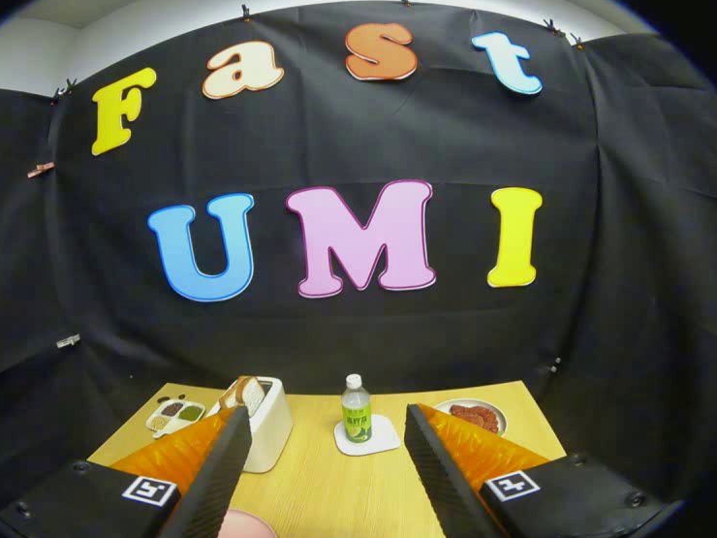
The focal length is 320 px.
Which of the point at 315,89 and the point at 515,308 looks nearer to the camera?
the point at 315,89

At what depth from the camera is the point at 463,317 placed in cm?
80.8

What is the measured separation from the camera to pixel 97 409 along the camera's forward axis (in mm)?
791

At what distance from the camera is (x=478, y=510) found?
0.06 meters

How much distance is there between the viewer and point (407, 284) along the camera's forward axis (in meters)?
0.78

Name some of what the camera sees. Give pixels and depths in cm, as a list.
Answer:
- wooden table (322, 500): 44.0 cm

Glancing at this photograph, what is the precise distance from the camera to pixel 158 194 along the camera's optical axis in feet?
2.43

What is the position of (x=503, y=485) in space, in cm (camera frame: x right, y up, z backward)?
(4.4, -6.9, -6.3)

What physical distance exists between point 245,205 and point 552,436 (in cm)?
97.9

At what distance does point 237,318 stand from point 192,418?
0.36m

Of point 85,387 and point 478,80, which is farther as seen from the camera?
point 85,387

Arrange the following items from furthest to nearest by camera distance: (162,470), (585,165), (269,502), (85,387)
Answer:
(85,387)
(585,165)
(269,502)
(162,470)

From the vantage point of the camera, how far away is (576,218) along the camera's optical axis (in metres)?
0.74

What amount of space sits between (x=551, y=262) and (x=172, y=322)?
3.686ft

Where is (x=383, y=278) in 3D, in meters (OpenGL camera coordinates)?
(0.061, -0.027, -0.781)

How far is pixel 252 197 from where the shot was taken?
741 mm

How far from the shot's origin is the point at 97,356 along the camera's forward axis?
2.771ft

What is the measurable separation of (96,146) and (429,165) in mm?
1034
